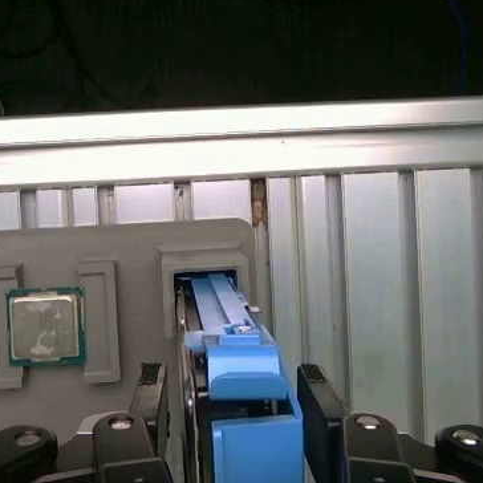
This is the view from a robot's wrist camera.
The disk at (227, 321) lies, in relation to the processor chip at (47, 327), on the right side of it in the image.
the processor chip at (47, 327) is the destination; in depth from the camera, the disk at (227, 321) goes farther
